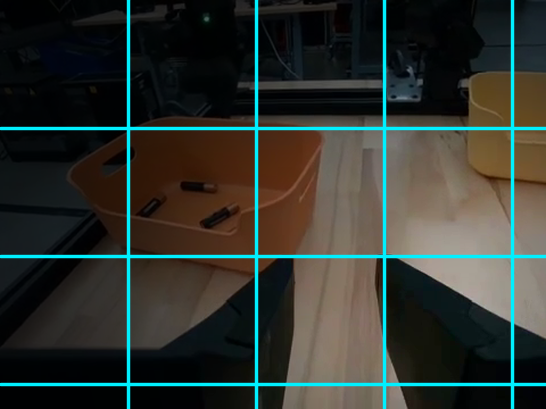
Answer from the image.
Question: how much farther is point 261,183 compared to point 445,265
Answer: 105 millimetres.

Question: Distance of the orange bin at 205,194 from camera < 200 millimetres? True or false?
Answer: False.

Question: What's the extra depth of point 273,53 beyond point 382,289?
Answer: 2953 millimetres.

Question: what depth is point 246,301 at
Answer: 76 millimetres.

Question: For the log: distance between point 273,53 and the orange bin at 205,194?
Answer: 2910 millimetres.

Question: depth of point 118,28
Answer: 3319 millimetres.

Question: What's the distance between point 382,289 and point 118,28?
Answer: 3836 millimetres.

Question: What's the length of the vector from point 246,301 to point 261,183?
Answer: 323 millimetres.

